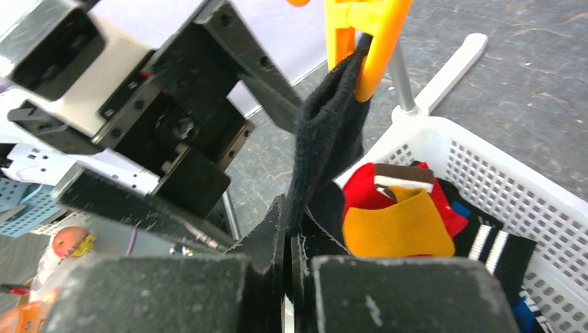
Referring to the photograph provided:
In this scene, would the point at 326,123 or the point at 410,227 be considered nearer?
the point at 326,123

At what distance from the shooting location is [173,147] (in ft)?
0.646

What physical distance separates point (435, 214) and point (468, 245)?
0.111 metres

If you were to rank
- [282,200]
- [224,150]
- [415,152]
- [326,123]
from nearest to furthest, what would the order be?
[326,123]
[282,200]
[224,150]
[415,152]

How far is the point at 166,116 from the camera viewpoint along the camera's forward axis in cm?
18.7

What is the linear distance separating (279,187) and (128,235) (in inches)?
15.14

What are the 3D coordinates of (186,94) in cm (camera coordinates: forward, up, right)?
(17.9, 4.3, -6.4)

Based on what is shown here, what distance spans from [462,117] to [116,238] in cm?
73.4

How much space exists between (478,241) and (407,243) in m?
0.130

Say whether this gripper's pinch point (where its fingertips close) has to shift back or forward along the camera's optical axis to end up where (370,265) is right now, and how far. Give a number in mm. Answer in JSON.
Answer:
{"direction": "back", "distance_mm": 116}

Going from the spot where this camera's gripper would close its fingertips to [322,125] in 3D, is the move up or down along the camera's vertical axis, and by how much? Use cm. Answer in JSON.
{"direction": "up", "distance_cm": 2.9}

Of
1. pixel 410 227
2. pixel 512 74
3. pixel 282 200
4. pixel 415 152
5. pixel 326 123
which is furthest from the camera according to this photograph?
pixel 512 74

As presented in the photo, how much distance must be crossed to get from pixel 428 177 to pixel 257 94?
9.42 inches

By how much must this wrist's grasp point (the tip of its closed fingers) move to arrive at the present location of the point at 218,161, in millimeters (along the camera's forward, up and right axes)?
(74, 21, -54)

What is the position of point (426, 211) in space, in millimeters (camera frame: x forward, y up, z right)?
(274, -41, 123)

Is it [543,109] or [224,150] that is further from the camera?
[543,109]

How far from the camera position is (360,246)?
30.8 cm

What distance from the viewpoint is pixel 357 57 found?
0.361ft

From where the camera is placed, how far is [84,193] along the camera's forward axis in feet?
0.475

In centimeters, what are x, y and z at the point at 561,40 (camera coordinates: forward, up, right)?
(45.4, 19.3, 41.0)

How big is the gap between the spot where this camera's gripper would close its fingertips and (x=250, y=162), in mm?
497

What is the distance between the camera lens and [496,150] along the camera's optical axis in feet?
1.028

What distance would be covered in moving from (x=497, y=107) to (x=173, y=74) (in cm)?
47.0

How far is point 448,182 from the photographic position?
395 mm

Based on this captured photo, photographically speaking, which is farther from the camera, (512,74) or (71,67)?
(512,74)

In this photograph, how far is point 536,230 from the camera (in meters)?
0.313

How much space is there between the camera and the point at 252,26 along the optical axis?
0.655 meters
